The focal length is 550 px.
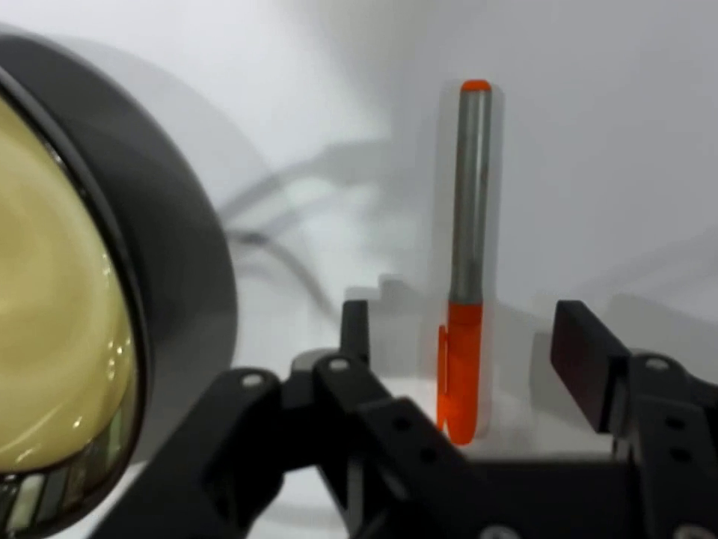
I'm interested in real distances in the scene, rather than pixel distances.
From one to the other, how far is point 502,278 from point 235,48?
0.405ft

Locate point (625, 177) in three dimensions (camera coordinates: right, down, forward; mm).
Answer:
(89, -31, 184)

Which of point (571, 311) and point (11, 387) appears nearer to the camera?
point (571, 311)

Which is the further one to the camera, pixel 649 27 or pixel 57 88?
pixel 57 88

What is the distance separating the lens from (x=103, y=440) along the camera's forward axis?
19.7 centimetres

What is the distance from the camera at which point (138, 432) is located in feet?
0.56

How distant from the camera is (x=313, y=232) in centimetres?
20.6

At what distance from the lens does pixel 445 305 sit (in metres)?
0.21

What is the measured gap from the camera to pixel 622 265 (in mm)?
196

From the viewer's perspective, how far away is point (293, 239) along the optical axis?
0.21 m

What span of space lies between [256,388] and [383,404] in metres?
0.03

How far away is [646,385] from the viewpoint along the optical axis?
114mm

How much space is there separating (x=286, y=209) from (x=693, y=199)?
0.462 ft

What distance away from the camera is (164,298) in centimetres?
22.4

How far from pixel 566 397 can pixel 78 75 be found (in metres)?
0.22

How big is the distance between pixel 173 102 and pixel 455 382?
5.76 inches

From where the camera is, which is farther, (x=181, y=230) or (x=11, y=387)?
(x=11, y=387)

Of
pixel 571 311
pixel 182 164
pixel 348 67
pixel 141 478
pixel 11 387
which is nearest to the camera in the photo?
pixel 141 478

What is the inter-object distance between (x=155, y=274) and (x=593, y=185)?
16.7 cm

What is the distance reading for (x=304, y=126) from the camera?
19.1 centimetres

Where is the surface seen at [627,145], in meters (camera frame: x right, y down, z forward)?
(0.088, -0.041, 0.180)

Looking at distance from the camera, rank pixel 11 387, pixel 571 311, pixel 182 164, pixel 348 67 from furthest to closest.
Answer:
pixel 11 387
pixel 182 164
pixel 348 67
pixel 571 311

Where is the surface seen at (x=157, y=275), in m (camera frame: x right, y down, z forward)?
(-0.081, 0.003, 0.221)
